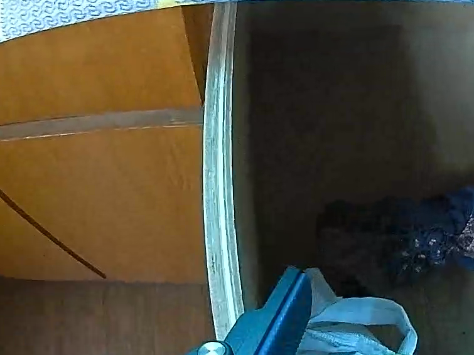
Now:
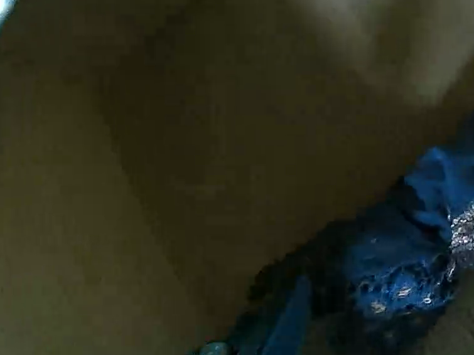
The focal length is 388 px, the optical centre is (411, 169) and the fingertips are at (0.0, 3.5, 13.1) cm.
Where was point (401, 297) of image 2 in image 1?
[429, 244]
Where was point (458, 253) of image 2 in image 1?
[462, 237]
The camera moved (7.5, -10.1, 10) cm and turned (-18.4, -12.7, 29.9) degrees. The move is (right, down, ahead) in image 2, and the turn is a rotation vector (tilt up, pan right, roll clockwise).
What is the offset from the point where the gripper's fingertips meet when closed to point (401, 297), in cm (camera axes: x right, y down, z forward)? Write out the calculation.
In image 1: (429, 244)
Lens distortion: small
Without the rotation = (429, 244) rotated by (18.4, 12.7, -29.9) degrees = (518, 81)
Shift in y = 81 - 297 = -216 px
Pixels from centre = 81 - 169 = -88 px
Depth = (focal length × move down - pixels from centre × move ahead) / shift = (388 × (-10.1) - (-88) × 10) / (-216) = (-3918.8 - (-880)) / (-216) = -3038.8 / (-216) = 14.1 cm
Right of the camera ≈ -0.4 cm
Down from the camera ≈ 4.8 cm
From the fingertips = (right, down, depth) - fingertips = (-0.4, 4.8, 14.1) - (0.0, 3.5, 13.1) = (-0.4, 1.3, 1.0) cm
Is that point where the fingertips would close? maybe
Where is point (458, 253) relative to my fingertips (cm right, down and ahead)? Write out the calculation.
In image 1: (462, 237)
Lens distortion: small
Without the rotation = (462, 237) rotated by (18.4, 12.7, -29.9) degrees = (547, 56)
Shift in y = 56 - 253 = -197 px
Pixels from centre = 56 - 169 = -113 px
Depth = (focal length × move down - pixels from centre × move ahead) / shift = (388 × (-10.1) - (-113) × 10) / (-197) = (-3918.8 - (-1130)) / (-197) = -2788.8 / (-197) = 14.2 cm
Right of the camera = (x - centre x) × depth / focal length = (458 - 411) × 14.2 / 388 = 1.7 cm
Down from the camera = (y - centre y) × depth / focal length = (253 - 169) × 14.2 / 388 = 3.1 cm
From the fingertips = (right, down, depth) - fingertips = (1.7, 3.1, 14.2) - (0.0, 3.5, 13.1) = (1.7, -0.4, 1.1) cm
Is that point where the fingertips would close? maybe
